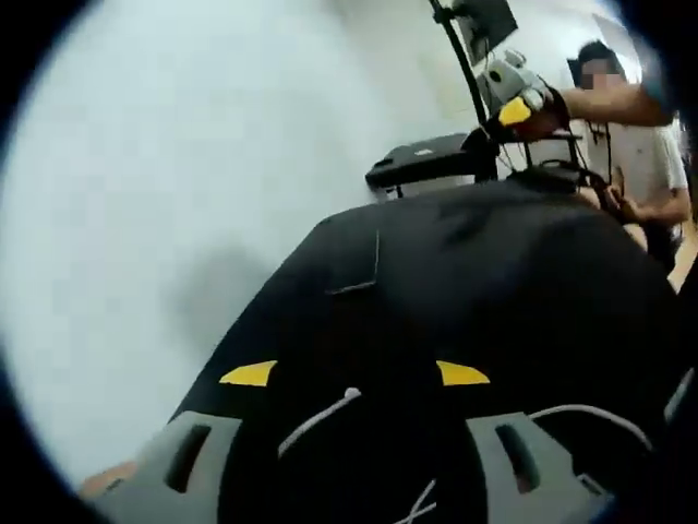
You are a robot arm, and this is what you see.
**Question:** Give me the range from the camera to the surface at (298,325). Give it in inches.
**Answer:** roughly 11.8in

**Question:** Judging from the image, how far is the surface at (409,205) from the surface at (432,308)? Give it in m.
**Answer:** roughly 0.344m

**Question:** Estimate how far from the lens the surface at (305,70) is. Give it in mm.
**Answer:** roughly 673mm

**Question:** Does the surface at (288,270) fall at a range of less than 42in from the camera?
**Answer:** yep

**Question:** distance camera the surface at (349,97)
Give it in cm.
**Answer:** roughly 104.1cm

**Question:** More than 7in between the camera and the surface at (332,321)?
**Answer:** yep

